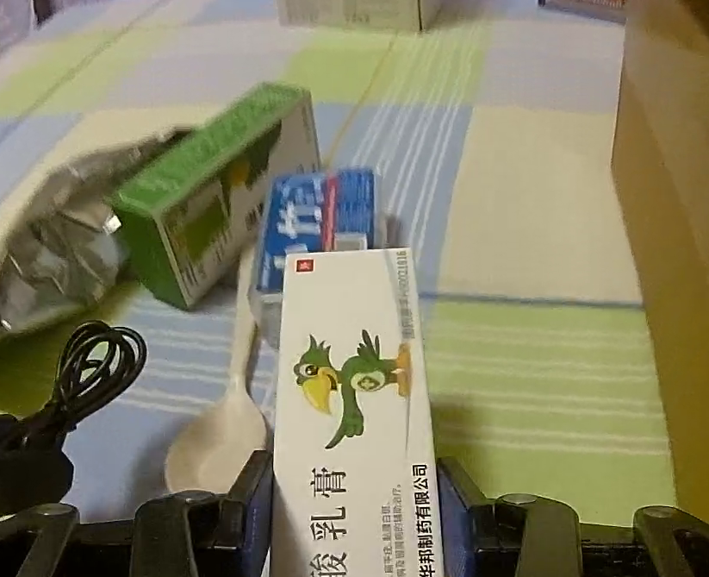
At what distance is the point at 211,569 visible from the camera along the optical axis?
9.4cm

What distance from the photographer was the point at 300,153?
0.33 m

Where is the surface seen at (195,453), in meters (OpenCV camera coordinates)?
(-0.061, 0.063, 0.236)

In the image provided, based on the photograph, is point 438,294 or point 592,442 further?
point 438,294

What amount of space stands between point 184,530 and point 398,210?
263mm

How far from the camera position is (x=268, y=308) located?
265 millimetres

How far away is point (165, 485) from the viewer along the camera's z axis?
228mm

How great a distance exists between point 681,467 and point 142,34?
1.917 ft

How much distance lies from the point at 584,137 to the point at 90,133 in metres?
0.34

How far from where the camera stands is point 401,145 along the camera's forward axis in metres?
0.38

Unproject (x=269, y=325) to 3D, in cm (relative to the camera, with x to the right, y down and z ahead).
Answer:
(-3.6, 1.6, 27.1)

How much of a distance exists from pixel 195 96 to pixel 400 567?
41.3 centimetres

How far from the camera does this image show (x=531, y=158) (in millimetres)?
359

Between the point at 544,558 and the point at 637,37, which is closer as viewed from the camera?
the point at 544,558

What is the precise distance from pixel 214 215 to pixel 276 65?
23.9cm

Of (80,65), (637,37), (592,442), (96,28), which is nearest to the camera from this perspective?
(592,442)

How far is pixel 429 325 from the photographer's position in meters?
0.27

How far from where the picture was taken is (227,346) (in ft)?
0.91

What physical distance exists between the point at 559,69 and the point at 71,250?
0.35m

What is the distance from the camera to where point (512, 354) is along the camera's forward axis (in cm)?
25.8

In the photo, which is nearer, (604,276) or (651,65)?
(651,65)

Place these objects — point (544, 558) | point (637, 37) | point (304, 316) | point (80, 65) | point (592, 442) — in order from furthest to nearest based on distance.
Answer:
point (80, 65) → point (637, 37) → point (592, 442) → point (304, 316) → point (544, 558)

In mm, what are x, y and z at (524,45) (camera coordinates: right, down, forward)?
(134, -193, 474)
